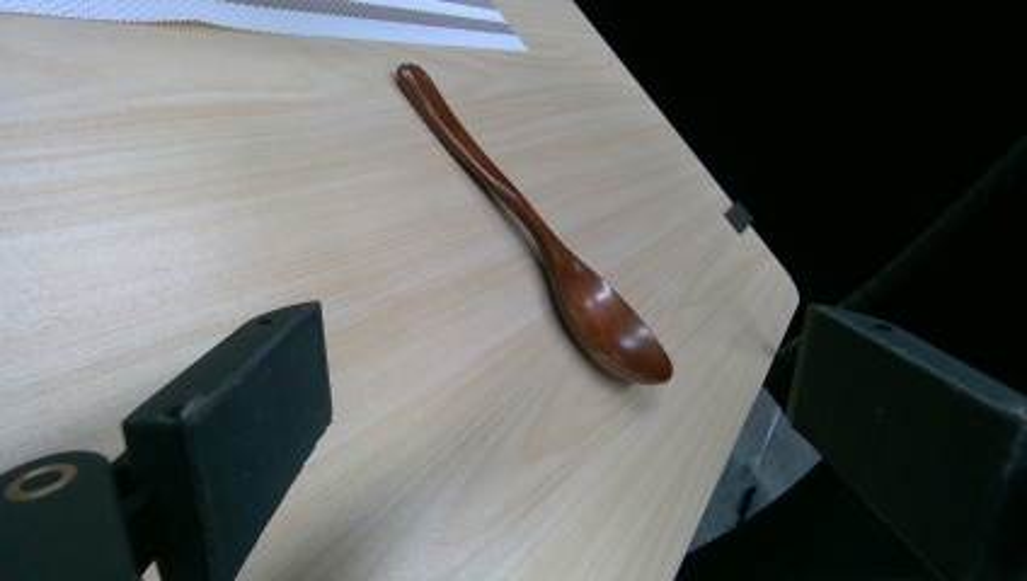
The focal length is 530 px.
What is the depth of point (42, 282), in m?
0.118
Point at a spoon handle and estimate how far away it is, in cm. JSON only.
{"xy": [417, 90], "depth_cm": 23.5}
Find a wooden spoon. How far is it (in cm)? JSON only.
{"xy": [614, 337], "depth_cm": 21.4}
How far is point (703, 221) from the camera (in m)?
0.386
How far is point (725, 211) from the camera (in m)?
0.431
